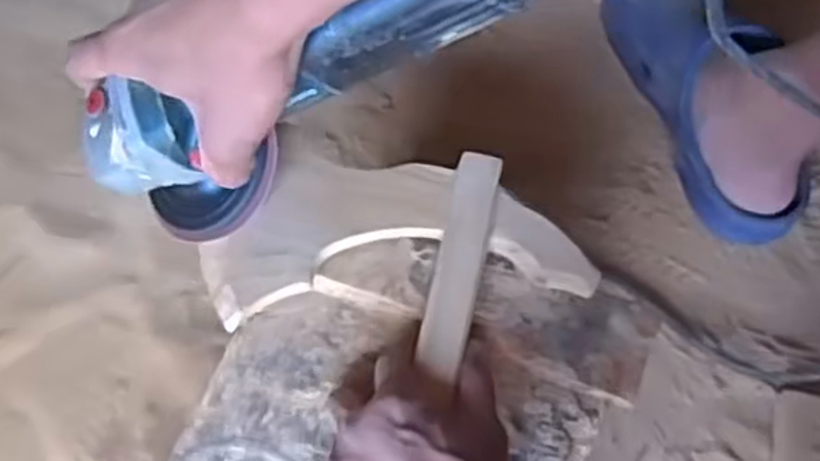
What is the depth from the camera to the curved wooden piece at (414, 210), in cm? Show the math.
Edge pixels: (202, 276), (574, 240)
Physical size across the view ≈ 21.9 cm
Size in pixels = √((574 − 202)² + (276 − 240)²) = 374 px
Focal length ≈ 920 px
Depth = focal length × physical size / size in pixels = 920 × 21.9 / 374 = 53.9 cm
